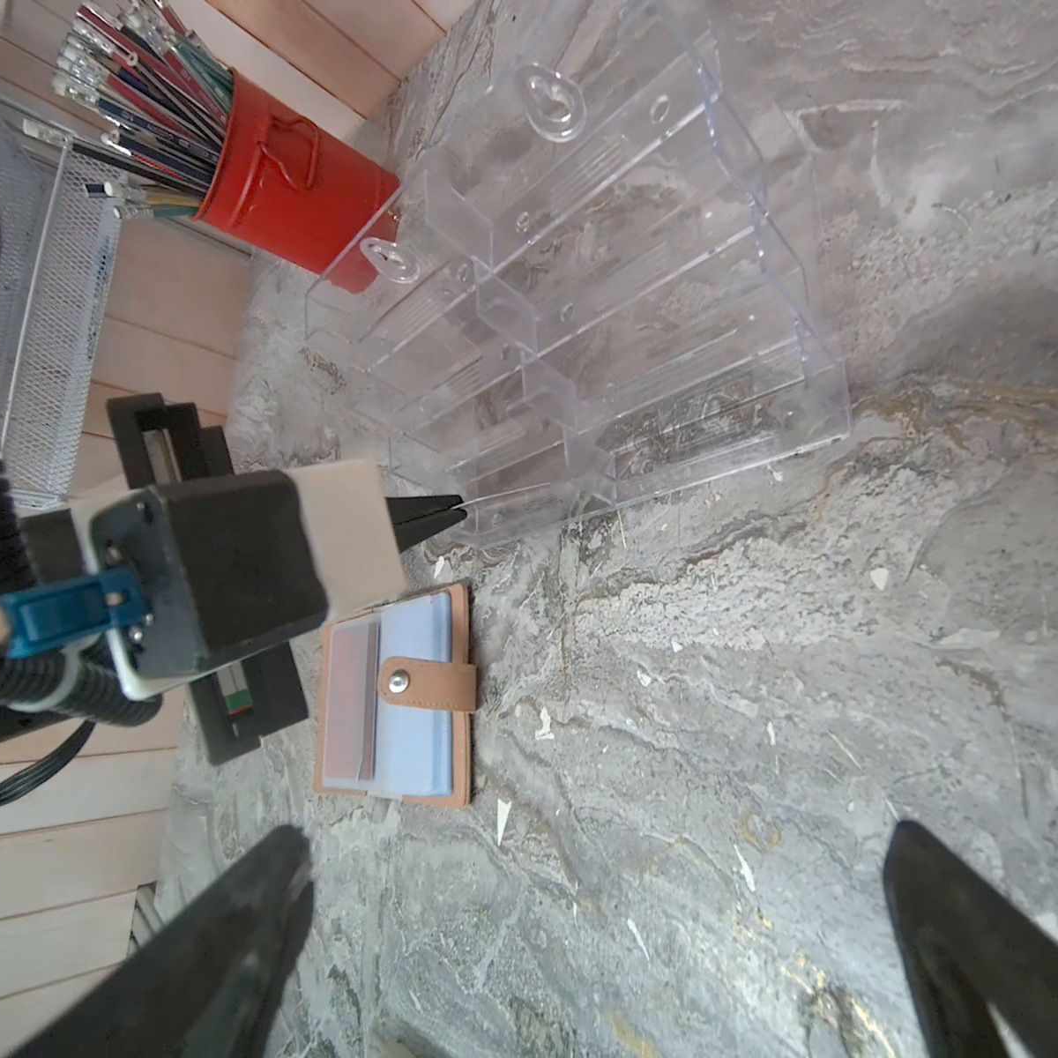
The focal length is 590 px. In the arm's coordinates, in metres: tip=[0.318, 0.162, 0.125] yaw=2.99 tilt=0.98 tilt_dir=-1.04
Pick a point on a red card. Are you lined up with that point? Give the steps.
Red card: at (351, 697)
Going straight down, the gripper lands at: (868, 776)
Error right in the image ≈ -0.303 m
Error up in the image ≈ 0.012 m
Image right, in the arm's axes = (cos(yaw), sin(yaw)) = (cos(2.99), sin(2.99)) = (-0.989, 0.151)
Image up, in the arm's axes = (-sin(yaw), cos(yaw)) = (-0.151, -0.989)
Move = error right · image right + error up · image up = -0.303 · (-0.989, 0.151) + 0.012 · (-0.151, -0.989) = (0.298, -0.058) m
Goal = tip + move = (0.318, 0.162) + (0.298, -0.058) = (0.616, 0.104) m
Distance to move = √(0.298² + (-0.058)²) = 0.304 m
Lined up (within 0.02 m)? 0.304 ≥ 0.02, so no
